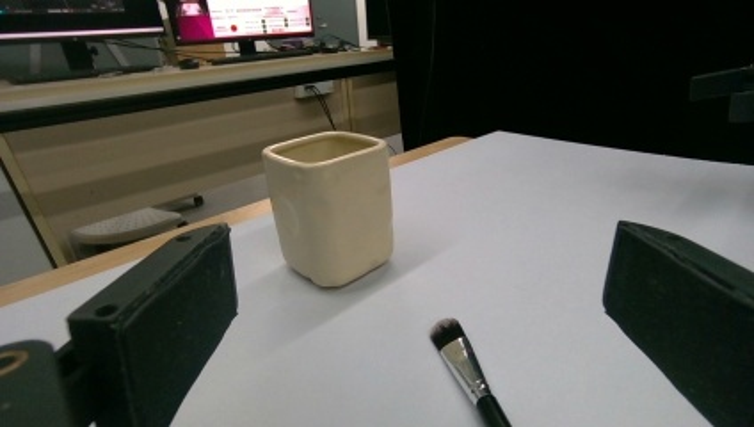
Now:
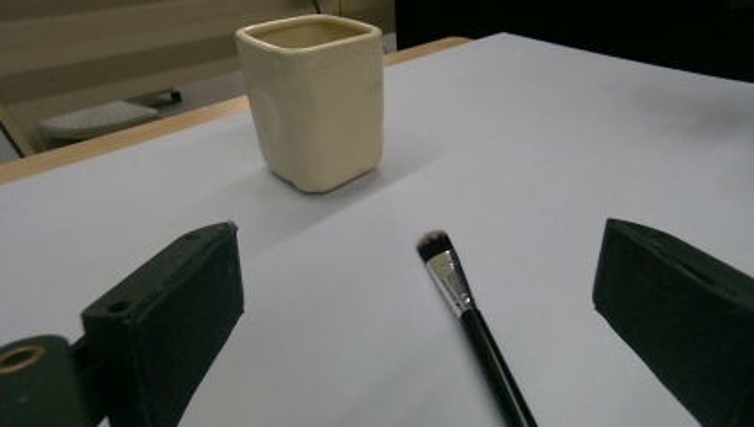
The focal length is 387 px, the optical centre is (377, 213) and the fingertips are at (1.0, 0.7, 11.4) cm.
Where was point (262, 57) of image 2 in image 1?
[284, 171]
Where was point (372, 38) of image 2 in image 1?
[379, 149]
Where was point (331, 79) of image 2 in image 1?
[345, 185]
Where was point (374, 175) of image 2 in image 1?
[386, 268]
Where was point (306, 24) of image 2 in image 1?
[322, 139]
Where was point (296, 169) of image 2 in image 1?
[314, 266]
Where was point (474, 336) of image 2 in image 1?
[491, 423]
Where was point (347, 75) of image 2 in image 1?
[359, 181]
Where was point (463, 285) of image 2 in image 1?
[477, 372]
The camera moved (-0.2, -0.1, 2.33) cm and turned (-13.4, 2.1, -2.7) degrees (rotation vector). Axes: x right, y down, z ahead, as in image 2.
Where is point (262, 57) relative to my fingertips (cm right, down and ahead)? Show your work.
Same point in image 1: (284, 171)
Lens distortion: small
Corrected for the turn = (284, 171) rotated by (13.4, -2.1, 2.7) degrees = (267, 69)
Parallax in y = 69 − 57 = 12 px
Pixels from centre = 69 − 213 = -144 px
Depth = (focal length × move down − pixels from centre × move ahead) ÷ parallax = (387 × (-0.1) − (-144) × 2.33) ÷ 12 = (-38.7 − (-335.52)) ÷ 12 = 296.82 ÷ 12 = 24.7 cm
Right of the camera = (x − centre x) × depth ÷ focal length = (262 − 377) × 24.7 ÷ 387 = -7.3 cm
Down from the camera = (y − centre y) × depth ÷ focal length = (57 − 213) × 24.7 ÷ 387 = -10.0 cm
Offset = (right, down, depth) − fingertips = (-7.3, -10.0, 24.7) − (1.0, 0.7, 11.4) = (-8.3, -10.7, 13.3) cm
If I closed now, would that point be between the fingertips? no
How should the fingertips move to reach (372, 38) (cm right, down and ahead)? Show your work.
Same point in image 1: (379, 149)
Lens distortion: small, but the shift is too small to rely on once the turn is undone
Depth ≈ 25.2 cm
Right of the camera = (x − centre x) × depth ÷ focal length = (372 − 377) × 25.2 ÷ 387 = -0.3 cm
Down from the camera = (y − centre y) × depth ÷ focal length = (38 − 213) × 25.2 ÷ 387 = -11.4 cm
Offset = (right, down, depth) − fingertips = (-0.3, -11.4, 25.2) − (1.0, 0.7, 11.4) = (-1.3, -12.1, 13.8) cm
If I closed now, would that point be between the fingertips? no
